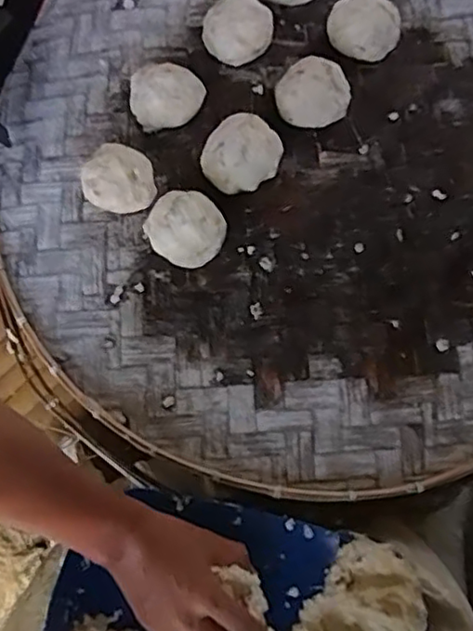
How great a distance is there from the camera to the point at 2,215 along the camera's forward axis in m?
0.669

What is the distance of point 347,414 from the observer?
24.78 inches

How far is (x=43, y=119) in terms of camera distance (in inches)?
27.22

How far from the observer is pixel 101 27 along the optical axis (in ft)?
2.346

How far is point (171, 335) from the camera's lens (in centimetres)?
64.0

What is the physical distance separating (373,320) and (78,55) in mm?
442

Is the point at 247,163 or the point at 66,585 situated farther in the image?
the point at 247,163

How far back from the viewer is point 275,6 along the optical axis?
0.714m

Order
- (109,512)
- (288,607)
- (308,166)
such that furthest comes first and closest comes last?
1. (308,166)
2. (288,607)
3. (109,512)

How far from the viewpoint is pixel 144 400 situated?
63.0 cm

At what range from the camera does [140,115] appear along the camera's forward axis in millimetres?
671

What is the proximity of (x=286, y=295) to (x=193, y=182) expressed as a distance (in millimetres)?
156

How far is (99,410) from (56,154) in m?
0.284

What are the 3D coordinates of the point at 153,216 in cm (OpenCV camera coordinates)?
(-8.2, -9.8, 62.0)

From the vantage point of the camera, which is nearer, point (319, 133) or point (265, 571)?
point (265, 571)

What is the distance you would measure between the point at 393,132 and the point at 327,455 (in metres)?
0.360

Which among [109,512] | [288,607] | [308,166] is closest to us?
[109,512]

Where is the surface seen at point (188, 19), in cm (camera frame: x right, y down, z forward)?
(-5.6, -34.4, 72.1)

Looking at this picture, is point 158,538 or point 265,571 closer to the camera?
point 158,538

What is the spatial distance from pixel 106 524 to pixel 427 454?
31.7cm

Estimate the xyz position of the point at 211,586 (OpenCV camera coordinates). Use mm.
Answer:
(-21, 229, 541)

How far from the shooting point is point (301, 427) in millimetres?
627

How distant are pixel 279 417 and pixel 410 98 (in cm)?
38.5
